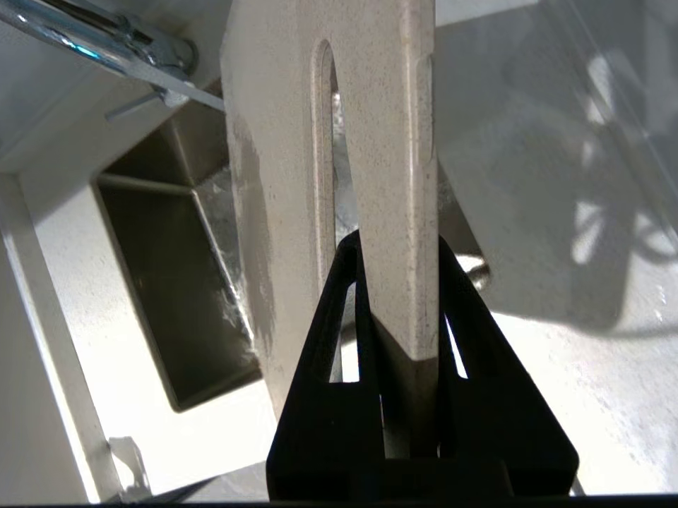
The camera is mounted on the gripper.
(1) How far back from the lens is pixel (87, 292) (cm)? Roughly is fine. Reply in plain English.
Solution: 77 cm from the camera.
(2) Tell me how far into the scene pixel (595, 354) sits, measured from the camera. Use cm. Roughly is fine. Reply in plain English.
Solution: It's about 44 cm away.
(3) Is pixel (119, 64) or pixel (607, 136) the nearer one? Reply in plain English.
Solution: Pixel (119, 64) is the nearer one.
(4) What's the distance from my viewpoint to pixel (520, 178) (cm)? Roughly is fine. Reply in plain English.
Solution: Roughly 47 cm.
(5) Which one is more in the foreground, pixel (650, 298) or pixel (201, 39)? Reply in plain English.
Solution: I'd say pixel (650, 298).
